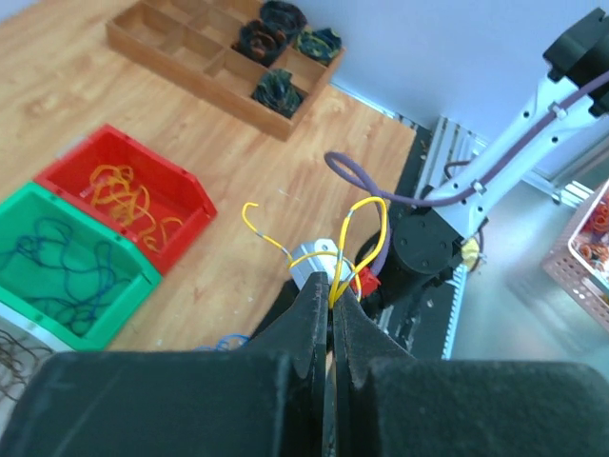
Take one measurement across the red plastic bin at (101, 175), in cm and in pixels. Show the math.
Actual span ≈ 18.4 cm
Edges: (72, 148), (195, 237)
Apparent span = √((195 - 72)² + (237 - 148)²) = 152 px
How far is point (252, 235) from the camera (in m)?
0.62
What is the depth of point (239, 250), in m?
0.60
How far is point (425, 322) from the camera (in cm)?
63.2
